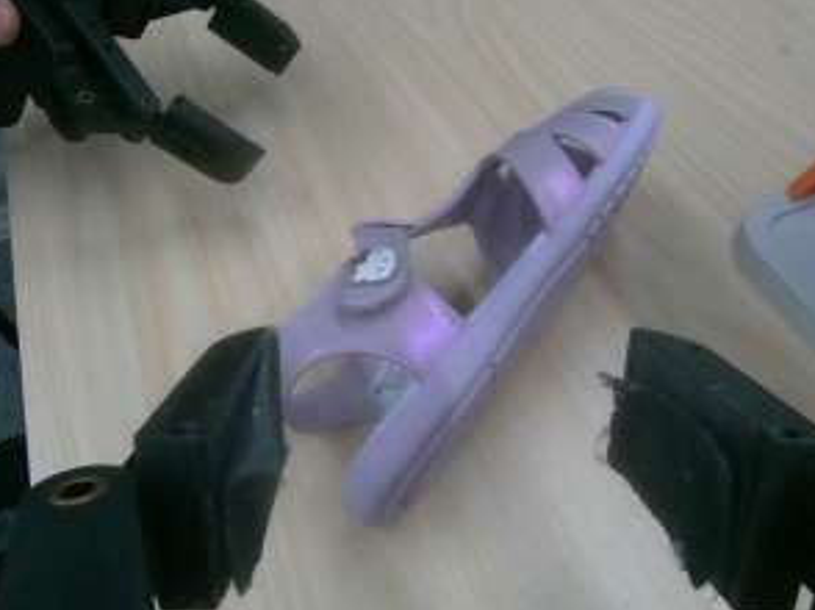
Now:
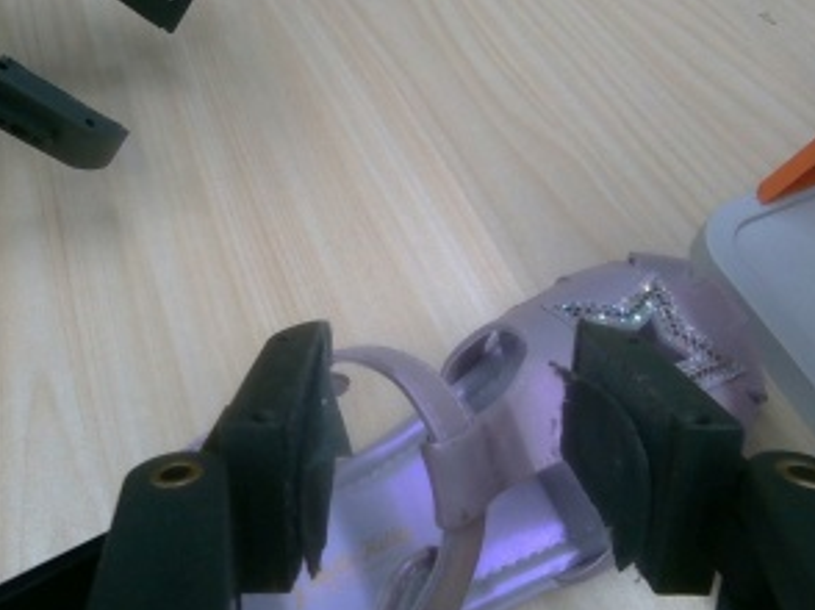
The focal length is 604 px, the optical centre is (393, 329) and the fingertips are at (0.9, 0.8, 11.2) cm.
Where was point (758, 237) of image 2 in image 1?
[790, 229]
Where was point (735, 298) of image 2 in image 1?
[776, 281]
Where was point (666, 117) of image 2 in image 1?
[703, 135]
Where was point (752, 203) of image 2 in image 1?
[783, 201]
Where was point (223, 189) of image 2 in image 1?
[331, 201]
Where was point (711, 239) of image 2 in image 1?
[751, 232]
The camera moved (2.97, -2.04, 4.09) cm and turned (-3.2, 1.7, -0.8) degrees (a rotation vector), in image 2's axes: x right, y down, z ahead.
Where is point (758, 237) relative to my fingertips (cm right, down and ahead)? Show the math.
Same point in image 1: (790, 229)
Lens distortion: small
With the camera's turn undone = (790, 229) rotated by (3.2, -1.7, 0.8) degrees = (770, 202)
Disparity in y = 202 − 237 = -35 px
Pixels from centre = 202 − 329 = -127 px
Depth = (focal length × move down − pixels from centre × move ahead) / disparity = (604 × (-2.04) − (-127) × 4.09) / (-35) = (-1232.16 − (-519.43)) / (-35) = -712.73 / (-35) = 20.4 cm
Right of the camera = (x − centre x) × depth / focal length = (758 − 393) × 20.4 / 604 = 12.3 cm
Down from the camera = (y − centre y) × depth / focal length = (237 − 329) × 20.4 / 604 = -3.1 cm
From the fingertips = (right, down, depth) − fingertips = (12.3, -3.1, 20.4) − (0.9, 0.8, 11.2) = (11.4, -3.9, 9.2) cm
Between the fingers? no
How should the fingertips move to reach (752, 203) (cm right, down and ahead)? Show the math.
Same point in image 1: (783, 201)
Lens distortion: small
With the camera's turn undone = (783, 201) rotated by (3.2, -1.7, 0.8) degrees = (765, 173)
Disparity in y = 173 − 203 = -30 px
Pixels from centre = 173 − 329 = -156 px
Depth = (focal length × move down − pixels from centre × move ahead) / disparity = (604 × (-2.04) − (-156) × 4.09) / (-30) = (-1232.16 − (-638.04)) / (-30) = -594.12 / (-30) = 19.8 cm
Right of the camera = (x − centre x) × depth / focal length = (752 − 393) × 19.8 / 604 = 11.8 cm
Down from the camera = (y − centre y) × depth / focal length = (203 − 329) × 19.8 / 604 = -4.1 cm
From the fingertips = (right, down, depth) − fingertips = (11.8, -4.1, 19.8) − (0.9, 0.8, 11.2) = (10.9, -4.9, 8.6) cm
Between the fingers? no
